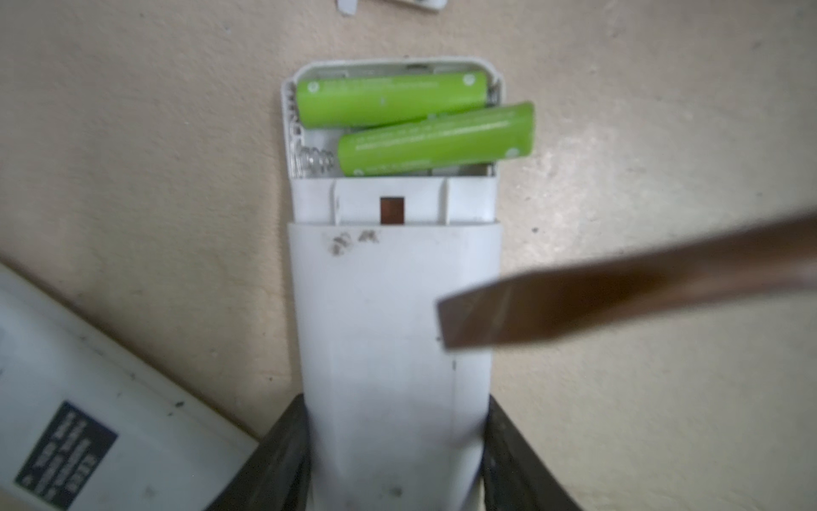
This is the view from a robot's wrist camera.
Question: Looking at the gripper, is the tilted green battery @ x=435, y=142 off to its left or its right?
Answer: right

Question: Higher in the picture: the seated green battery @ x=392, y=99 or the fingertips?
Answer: the seated green battery @ x=392, y=99

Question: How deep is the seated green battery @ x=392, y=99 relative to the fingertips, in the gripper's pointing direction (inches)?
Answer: 0.4 inches

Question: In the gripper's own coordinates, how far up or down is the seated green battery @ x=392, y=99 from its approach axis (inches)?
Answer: up by 3.4 inches

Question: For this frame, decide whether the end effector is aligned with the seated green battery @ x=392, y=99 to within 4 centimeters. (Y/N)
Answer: N

